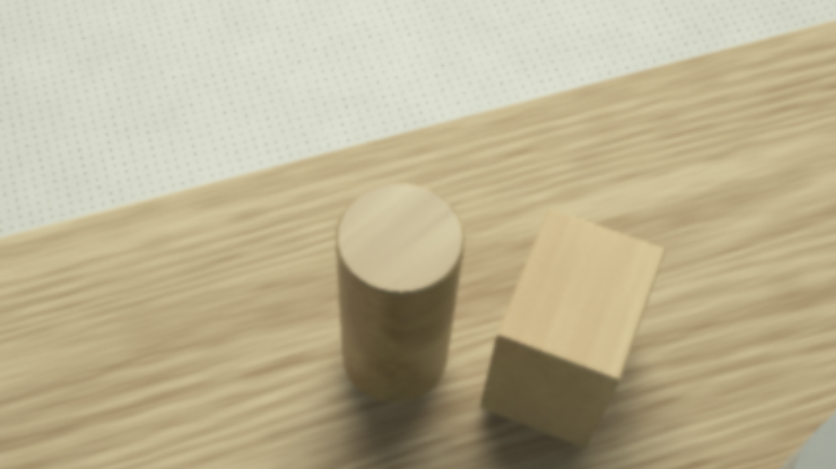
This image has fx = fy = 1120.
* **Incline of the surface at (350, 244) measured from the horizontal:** 1 degree
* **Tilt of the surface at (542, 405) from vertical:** 0 degrees
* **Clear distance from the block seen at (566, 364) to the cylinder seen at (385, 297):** 13 millimeters
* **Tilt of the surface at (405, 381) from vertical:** 0 degrees
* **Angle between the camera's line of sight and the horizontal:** 59 degrees
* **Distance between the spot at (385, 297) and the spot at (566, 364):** 48 millimeters
